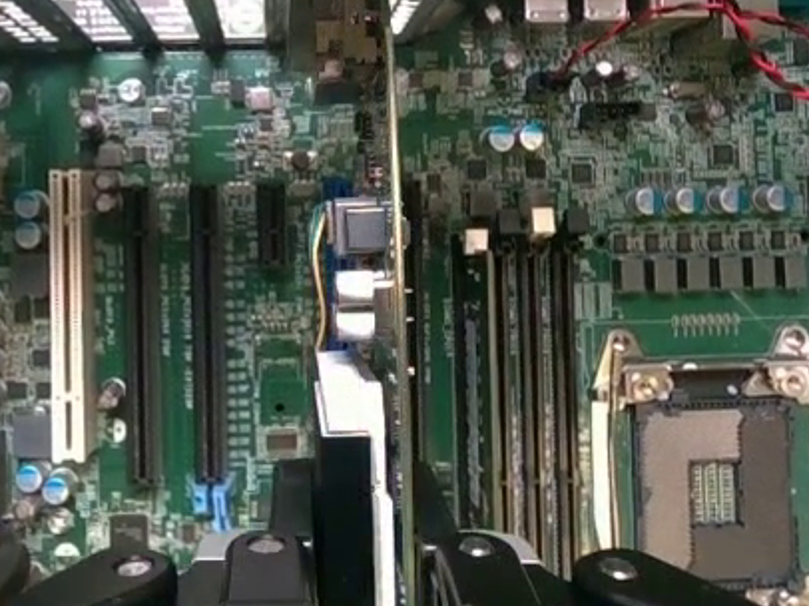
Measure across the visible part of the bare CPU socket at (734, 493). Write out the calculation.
Physical span ≈ 4.9 cm
Endpoints: (637, 495), (790, 492)
Apparent span = √((790 - 637)² + (495 - 492)²) = 153 px
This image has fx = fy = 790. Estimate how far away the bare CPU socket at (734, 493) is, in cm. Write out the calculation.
Distance from the camera = focal length × physical span / apparent span = 790 × 4.9 / 153 = 25.3 cm
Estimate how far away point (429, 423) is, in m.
0.242
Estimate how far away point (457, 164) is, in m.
0.247
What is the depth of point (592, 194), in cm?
24.7
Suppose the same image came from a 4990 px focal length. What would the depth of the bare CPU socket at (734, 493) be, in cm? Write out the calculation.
Distance from the camera = focal length × physical span / apparent span = 4990 × 4.9 / 153 = 159.8 cm
